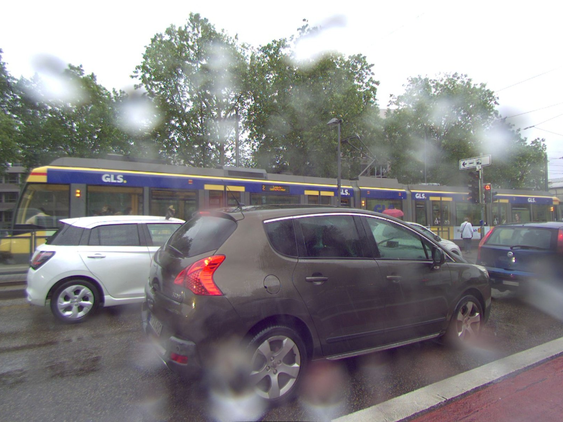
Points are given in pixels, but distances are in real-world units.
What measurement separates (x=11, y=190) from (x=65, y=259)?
27.8 feet

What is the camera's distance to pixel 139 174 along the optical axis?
35.8 ft

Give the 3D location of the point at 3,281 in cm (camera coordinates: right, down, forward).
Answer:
(-545, 132, 671)

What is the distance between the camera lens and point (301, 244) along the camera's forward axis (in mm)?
2947

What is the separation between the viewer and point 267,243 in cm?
281

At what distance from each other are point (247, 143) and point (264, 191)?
1208 inches

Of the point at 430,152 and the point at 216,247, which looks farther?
the point at 430,152

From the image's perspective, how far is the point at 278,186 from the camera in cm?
1361

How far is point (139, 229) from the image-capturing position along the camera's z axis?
5517 millimetres

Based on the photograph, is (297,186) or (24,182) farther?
(297,186)

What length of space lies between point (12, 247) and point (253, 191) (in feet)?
24.5

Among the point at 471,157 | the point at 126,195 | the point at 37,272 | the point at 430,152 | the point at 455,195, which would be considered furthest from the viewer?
the point at 430,152

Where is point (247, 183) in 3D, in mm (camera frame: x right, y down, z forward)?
(-1293, -980, 12934)

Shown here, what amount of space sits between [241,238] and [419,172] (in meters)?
47.5

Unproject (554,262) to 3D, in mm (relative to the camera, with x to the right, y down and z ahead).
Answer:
(4495, 812, 5773)

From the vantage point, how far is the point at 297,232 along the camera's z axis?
120 inches

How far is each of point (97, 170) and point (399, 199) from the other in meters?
13.1

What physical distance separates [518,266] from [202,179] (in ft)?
30.3

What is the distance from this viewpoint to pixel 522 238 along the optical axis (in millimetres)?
6162

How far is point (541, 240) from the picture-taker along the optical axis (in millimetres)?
6055

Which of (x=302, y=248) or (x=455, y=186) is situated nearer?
(x=302, y=248)

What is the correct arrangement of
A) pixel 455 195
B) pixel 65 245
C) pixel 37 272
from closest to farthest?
1. pixel 37 272
2. pixel 65 245
3. pixel 455 195

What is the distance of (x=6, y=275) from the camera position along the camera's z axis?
701 cm
